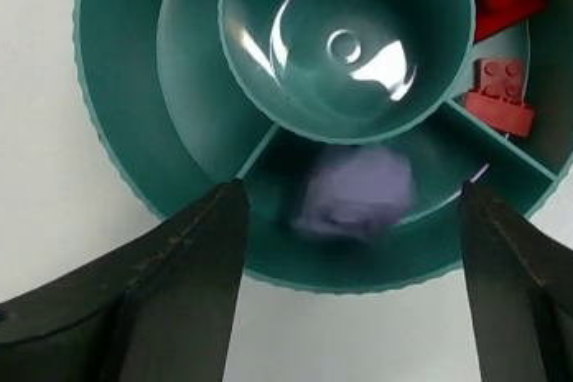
If the gripper's fingertips can travel only 18 centimetres, is the round teal plastic dish seen at x=111, y=53 out of reach? No
In the photo, compared with the round teal plastic dish seen at x=111, y=53, is the small purple plastic brick seen at x=346, y=186 down or up? Down
relative to the round teal plastic dish seen at x=111, y=53, is the small purple plastic brick seen at x=346, y=186 left or right in the picture? Right
